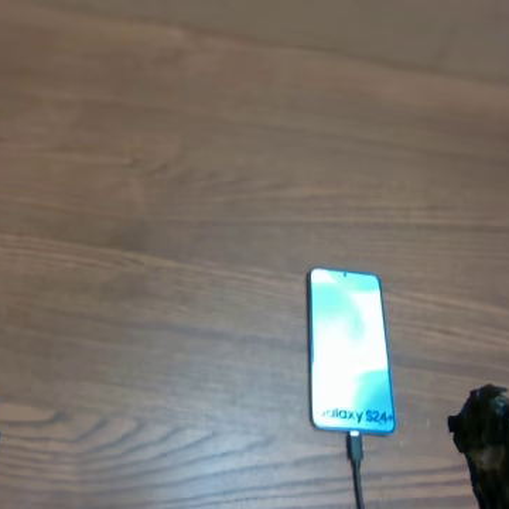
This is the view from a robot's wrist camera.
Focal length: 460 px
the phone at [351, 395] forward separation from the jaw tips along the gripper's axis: 24.8 centimeters
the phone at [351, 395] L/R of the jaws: right
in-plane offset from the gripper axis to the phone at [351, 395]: right 12.5 centimeters / down 22.5 centimeters
